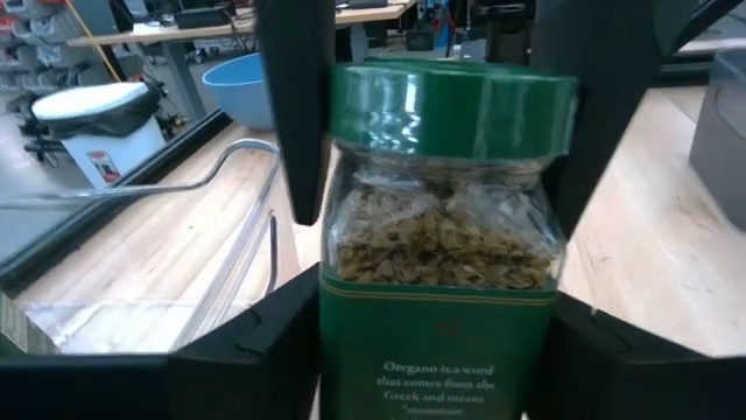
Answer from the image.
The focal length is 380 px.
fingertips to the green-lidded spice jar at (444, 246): 49 millimeters.
